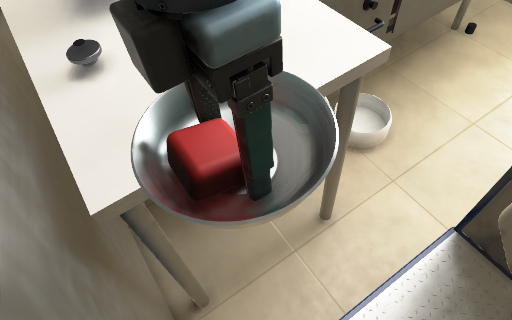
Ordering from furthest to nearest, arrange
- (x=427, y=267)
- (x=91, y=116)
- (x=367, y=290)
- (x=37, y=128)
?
(x=367, y=290) → (x=427, y=267) → (x=37, y=128) → (x=91, y=116)

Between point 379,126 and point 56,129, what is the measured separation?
145.1 cm

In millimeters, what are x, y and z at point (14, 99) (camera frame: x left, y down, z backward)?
(603, -151, -865)

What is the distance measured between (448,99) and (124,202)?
176.1cm

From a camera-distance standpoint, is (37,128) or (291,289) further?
(291,289)

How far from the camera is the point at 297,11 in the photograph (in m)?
0.877

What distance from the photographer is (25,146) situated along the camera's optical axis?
0.725 m

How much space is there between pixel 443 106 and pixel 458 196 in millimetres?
533

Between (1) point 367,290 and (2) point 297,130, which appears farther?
(1) point 367,290

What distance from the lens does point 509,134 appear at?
1644mm

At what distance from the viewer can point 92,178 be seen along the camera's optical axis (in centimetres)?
61.9

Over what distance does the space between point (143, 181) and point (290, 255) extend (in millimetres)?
1225

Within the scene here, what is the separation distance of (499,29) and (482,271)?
65.90 inches

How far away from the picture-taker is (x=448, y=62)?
77.31 inches

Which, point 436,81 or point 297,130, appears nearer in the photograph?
point 297,130

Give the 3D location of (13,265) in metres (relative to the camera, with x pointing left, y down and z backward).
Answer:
(0.283, 0.123, -0.405)

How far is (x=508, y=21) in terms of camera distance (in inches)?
84.19

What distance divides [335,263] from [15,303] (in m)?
1.161

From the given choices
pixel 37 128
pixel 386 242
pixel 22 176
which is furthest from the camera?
pixel 386 242

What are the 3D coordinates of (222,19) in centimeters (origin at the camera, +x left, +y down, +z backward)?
(1.3, -5.6, -13.8)

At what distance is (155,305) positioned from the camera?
108.6 centimetres

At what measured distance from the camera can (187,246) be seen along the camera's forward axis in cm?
143.4

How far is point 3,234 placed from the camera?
42.4 cm
